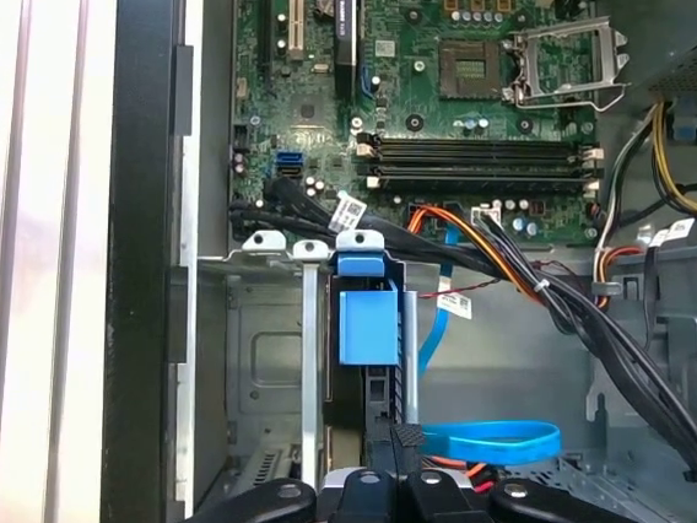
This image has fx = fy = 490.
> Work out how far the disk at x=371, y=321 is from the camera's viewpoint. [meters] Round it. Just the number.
0.18
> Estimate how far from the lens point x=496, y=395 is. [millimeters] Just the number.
335
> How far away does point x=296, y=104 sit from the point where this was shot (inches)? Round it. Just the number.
13
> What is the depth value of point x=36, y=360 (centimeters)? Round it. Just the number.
33
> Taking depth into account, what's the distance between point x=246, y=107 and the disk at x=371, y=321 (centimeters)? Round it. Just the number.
21
